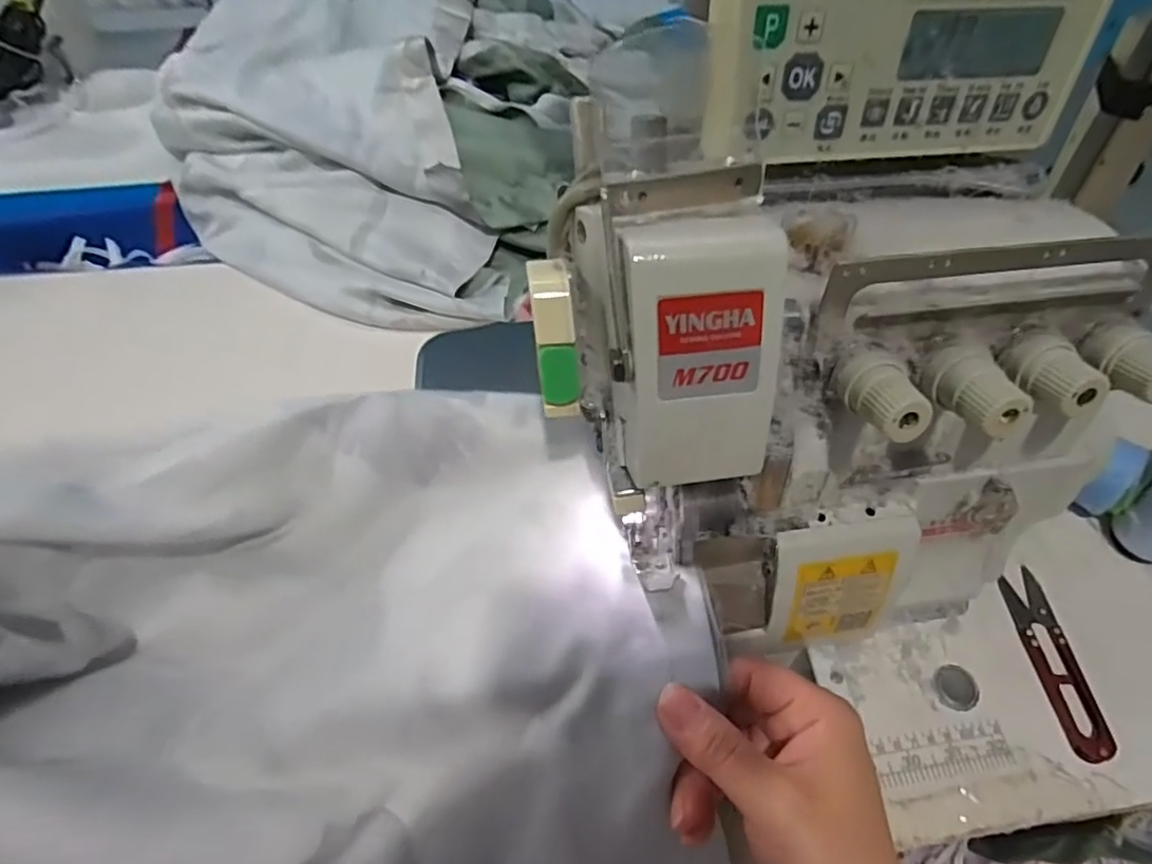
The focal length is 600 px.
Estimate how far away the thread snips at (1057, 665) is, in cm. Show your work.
Opposite edges: (1004, 576), (1095, 765)
Real size ≈ 12.6 cm
Apparent size = √((1095 - 1004)² + (765 - 576)²) = 210 px
Depth = focal length × real size / apparent size = 600 × 12.6 / 210 = 36.0 cm
